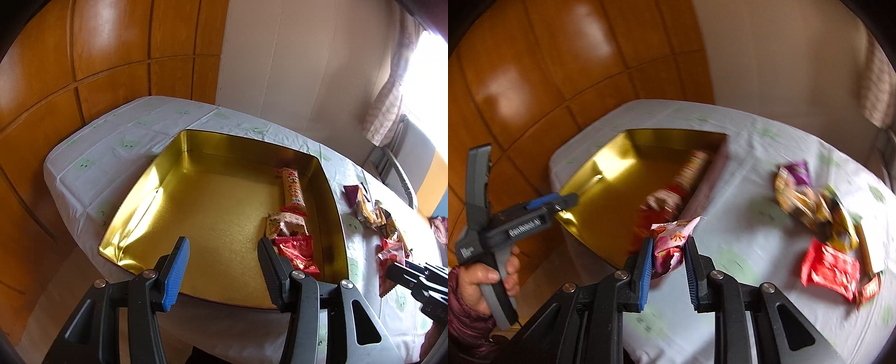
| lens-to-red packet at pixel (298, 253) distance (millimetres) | 194 |
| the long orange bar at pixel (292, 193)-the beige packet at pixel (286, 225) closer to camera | beige packet |
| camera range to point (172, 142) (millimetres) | 284 |
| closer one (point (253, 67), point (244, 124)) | point (244, 124) |
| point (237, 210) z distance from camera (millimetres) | 258 |
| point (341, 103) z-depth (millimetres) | 904 |
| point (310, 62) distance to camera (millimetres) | 821 |
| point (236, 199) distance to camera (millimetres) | 273 |
